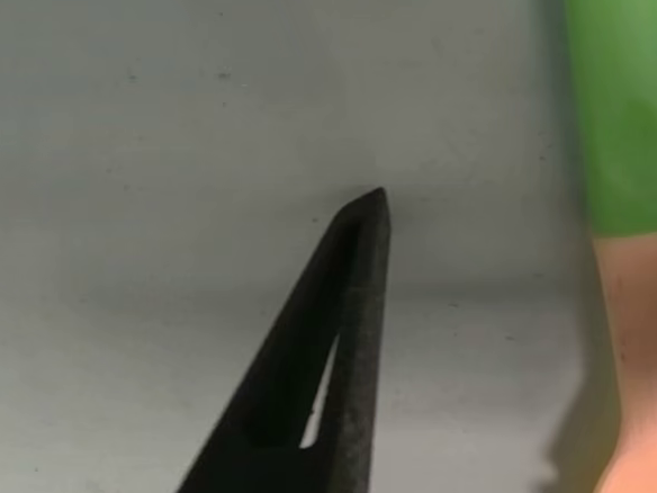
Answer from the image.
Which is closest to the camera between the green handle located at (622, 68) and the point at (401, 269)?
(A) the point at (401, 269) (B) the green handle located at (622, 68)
B
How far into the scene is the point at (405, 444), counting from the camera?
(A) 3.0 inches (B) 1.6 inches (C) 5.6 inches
C
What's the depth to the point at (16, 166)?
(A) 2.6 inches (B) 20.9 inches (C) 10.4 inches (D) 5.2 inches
D
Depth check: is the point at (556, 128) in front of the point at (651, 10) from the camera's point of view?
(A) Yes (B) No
B
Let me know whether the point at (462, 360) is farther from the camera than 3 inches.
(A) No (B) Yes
B
